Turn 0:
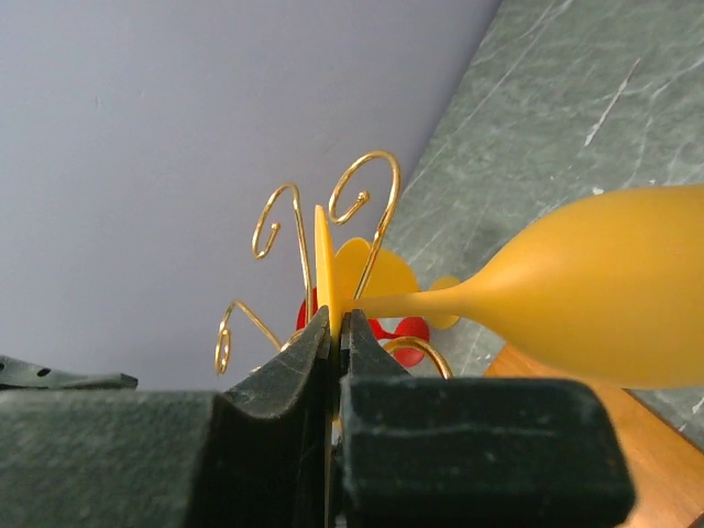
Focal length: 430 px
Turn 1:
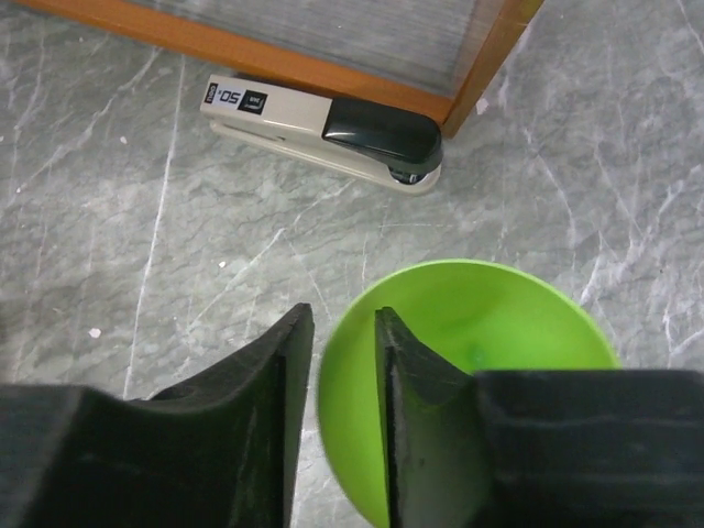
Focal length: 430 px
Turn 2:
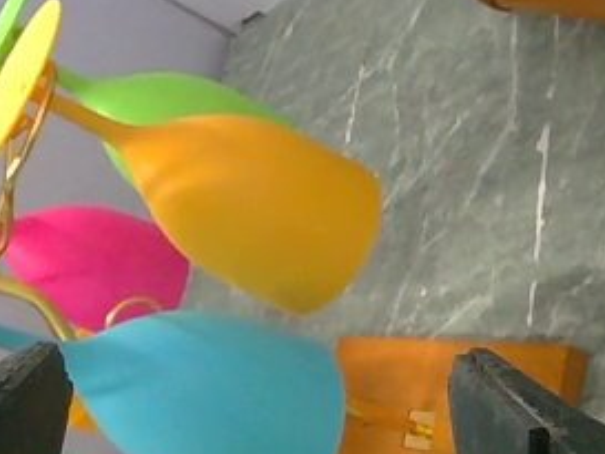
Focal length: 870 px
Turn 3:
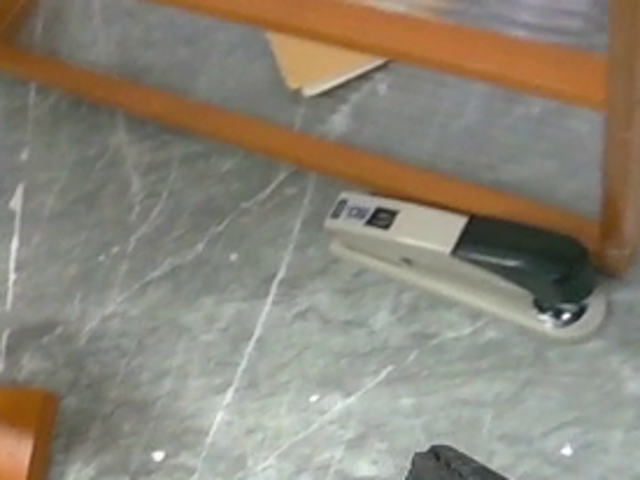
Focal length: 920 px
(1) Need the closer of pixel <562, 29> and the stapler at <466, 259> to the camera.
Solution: pixel <562, 29>
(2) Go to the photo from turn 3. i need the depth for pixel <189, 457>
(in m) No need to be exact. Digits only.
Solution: 0.52
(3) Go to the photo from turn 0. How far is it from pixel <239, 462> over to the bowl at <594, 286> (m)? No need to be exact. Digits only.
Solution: 0.14
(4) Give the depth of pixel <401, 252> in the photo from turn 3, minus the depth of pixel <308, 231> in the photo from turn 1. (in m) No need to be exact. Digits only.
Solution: 0.22
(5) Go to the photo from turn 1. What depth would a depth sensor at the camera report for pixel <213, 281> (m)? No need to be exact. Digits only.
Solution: 0.29
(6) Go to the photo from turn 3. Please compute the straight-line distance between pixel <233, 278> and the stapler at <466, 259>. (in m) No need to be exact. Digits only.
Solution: 0.15
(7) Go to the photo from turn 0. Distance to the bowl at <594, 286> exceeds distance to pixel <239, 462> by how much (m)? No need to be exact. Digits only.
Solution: 0.10
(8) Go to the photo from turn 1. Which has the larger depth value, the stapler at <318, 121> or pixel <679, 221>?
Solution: pixel <679, 221>
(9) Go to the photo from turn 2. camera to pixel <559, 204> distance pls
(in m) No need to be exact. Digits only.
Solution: 0.56
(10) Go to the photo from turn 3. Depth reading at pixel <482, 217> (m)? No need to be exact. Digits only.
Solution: 0.49
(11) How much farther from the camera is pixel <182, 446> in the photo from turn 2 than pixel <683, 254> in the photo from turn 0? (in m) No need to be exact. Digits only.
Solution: 0.21
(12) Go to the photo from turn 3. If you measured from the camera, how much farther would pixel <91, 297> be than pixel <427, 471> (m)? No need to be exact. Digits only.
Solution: 0.44
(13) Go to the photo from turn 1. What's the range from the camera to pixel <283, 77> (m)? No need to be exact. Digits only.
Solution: 0.26
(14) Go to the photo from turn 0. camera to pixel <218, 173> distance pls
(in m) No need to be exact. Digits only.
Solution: 0.62
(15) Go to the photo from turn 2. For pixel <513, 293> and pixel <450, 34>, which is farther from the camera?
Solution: pixel <450, 34>
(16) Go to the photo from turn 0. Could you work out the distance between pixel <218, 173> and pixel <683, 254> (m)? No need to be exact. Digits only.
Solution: 0.59
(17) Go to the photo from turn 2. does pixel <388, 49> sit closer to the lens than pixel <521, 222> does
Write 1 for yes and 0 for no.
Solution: 0
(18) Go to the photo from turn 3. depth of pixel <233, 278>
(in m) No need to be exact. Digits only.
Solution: 0.56
